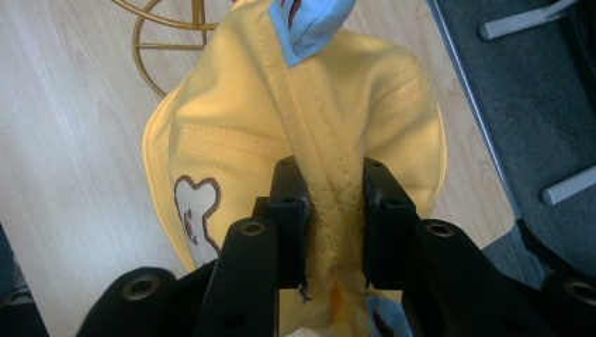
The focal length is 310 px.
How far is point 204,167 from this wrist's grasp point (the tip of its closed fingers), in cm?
4.5

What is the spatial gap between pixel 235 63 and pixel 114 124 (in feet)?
0.934

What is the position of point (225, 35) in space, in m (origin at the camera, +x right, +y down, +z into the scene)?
(-0.029, -0.053, 0.121)

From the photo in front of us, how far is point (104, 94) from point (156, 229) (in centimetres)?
16.1

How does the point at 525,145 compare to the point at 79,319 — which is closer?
the point at 79,319

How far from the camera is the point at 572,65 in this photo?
1.404 meters

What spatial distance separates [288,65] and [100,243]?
1.099ft

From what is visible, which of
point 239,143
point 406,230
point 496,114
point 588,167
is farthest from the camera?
point 588,167

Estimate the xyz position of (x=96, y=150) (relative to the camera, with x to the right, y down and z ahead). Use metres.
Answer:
(-0.220, -0.019, 0.331)

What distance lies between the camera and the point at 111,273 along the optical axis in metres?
0.324

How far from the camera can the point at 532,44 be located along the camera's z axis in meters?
1.352

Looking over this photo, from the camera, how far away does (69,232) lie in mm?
317

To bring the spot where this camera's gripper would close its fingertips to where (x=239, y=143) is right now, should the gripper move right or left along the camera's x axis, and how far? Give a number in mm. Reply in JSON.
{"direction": "left", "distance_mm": 31}

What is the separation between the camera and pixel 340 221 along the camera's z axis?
0.292 ft

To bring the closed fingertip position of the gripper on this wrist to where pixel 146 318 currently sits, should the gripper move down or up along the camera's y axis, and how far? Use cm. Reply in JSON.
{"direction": "down", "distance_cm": 1.9}

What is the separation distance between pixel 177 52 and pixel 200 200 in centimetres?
30.9

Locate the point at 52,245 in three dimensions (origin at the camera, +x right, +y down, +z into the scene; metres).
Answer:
(-0.252, 0.079, 0.312)

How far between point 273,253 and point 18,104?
1.280 ft

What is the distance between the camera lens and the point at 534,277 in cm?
123.3

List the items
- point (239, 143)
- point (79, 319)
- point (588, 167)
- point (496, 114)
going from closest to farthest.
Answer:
point (239, 143), point (79, 319), point (496, 114), point (588, 167)

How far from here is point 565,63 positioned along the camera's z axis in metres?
1.395

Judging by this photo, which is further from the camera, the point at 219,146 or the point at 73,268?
the point at 73,268

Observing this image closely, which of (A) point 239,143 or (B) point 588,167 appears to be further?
(B) point 588,167

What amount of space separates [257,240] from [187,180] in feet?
0.216

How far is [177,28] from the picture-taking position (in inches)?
14.44

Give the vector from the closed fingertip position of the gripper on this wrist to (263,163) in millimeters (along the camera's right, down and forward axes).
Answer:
(-22, -8, 5)

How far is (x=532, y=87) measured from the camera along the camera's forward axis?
4.356 feet
